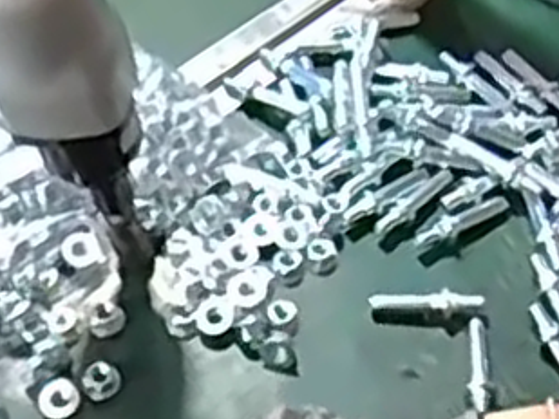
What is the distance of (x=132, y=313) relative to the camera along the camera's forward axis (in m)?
0.544

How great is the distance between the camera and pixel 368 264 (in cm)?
55.7

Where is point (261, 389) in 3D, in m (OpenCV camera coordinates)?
(-0.007, 0.077, 0.522)

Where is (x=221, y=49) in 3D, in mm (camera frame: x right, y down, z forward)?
(-31, -86, 638)

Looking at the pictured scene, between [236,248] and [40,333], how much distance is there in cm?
9.4

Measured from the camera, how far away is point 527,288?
545 millimetres

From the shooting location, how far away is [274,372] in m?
0.525

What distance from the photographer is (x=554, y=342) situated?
53.1 centimetres

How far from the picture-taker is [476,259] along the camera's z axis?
0.559 metres

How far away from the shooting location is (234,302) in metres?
0.536

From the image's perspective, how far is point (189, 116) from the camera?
22.60 inches

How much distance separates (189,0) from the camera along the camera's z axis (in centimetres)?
73.7

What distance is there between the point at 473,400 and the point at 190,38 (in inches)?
12.40

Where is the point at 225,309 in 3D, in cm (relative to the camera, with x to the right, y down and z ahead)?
(-2.4, 4.4, 53.5)

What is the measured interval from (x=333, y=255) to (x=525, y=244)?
0.090 m

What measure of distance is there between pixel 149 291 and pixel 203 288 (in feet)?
0.088

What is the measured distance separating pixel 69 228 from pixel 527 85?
24.0 cm
